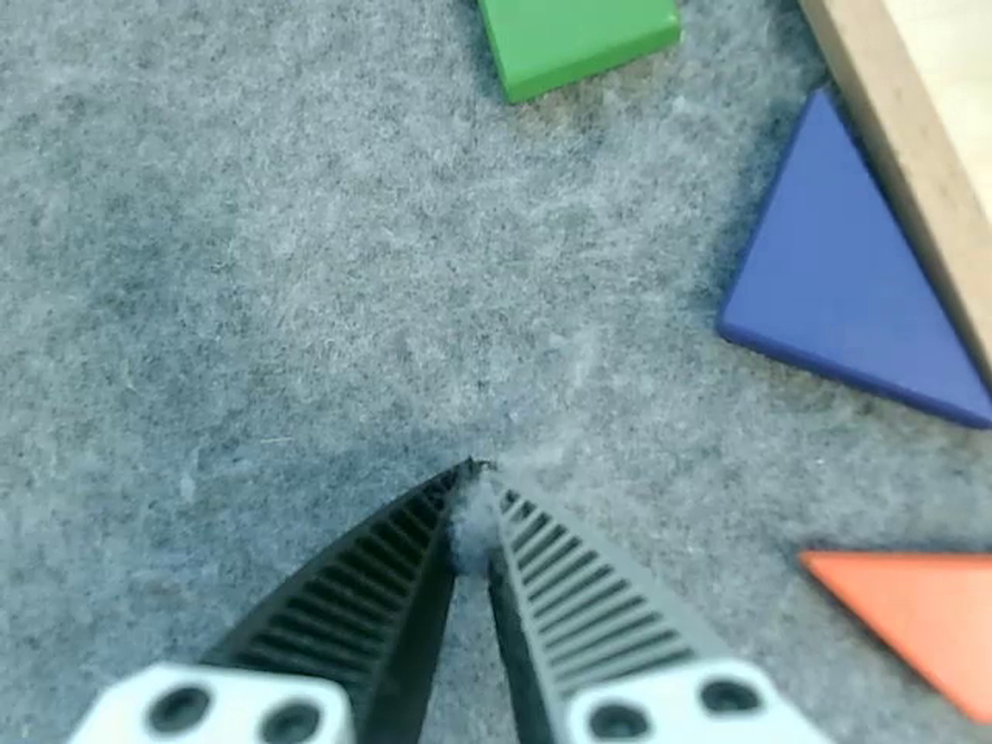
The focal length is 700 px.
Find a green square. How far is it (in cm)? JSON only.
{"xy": [549, 42], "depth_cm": 13.2}
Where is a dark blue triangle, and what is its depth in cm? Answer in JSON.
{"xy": [831, 298], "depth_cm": 11.8}
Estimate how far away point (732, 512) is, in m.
0.126
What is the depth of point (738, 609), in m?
0.124
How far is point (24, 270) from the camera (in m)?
0.158
